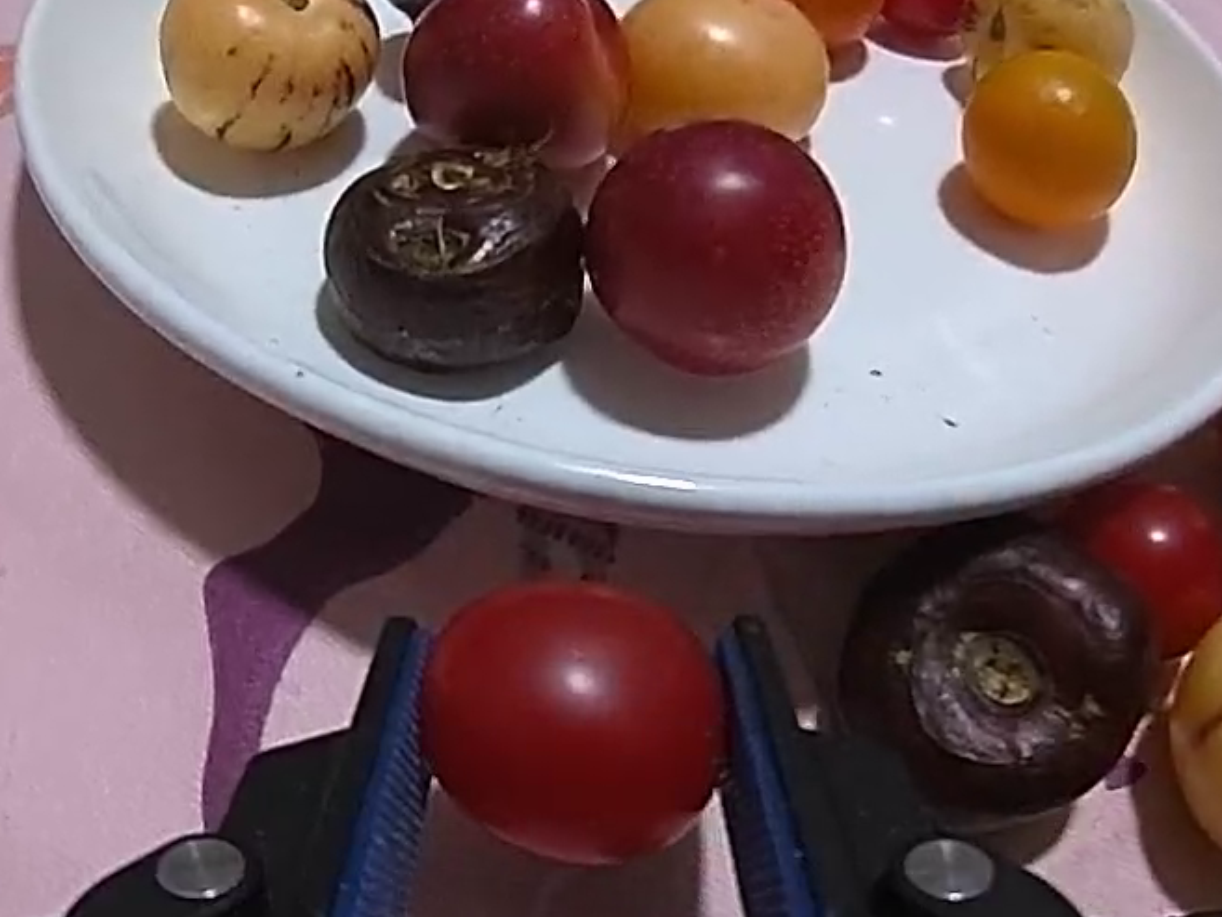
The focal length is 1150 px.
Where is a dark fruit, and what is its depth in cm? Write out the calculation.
Location: (456, 252)
Opposite edges: (324, 260), (581, 260)
Apparent size = 581 - 324 = 257 px
True size ≈ 3.8 cm
Depth = focal length × true size / apparent size = 1150 × 3.8 / 257 = 17.0 cm
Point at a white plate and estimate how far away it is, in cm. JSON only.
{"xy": [973, 369], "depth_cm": 18.8}
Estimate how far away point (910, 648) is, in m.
0.14
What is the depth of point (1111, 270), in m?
0.21
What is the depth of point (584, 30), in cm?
18.9
